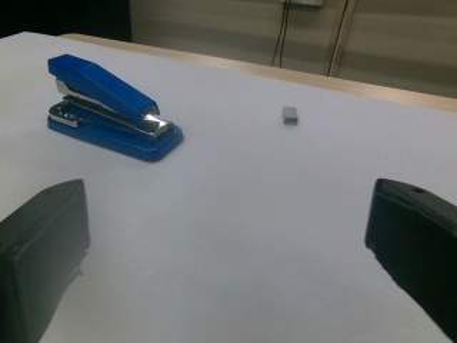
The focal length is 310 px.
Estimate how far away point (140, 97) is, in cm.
26.2
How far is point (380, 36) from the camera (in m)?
1.228
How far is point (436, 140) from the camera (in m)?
0.278
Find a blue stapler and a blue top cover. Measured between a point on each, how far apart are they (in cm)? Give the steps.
Blue stapler: at (106, 113), depth ≈ 27.3 cm
Blue top cover: at (80, 73), depth ≈ 26.4 cm
Gap in the image plane ≈ 3.8 cm
Depth gap = 27.3 - 26.4 = 0.9 cm
Total distance = √(gap in the image plane² + depth gap²) = √(3.8² + 0.9²) = 3.9 cm
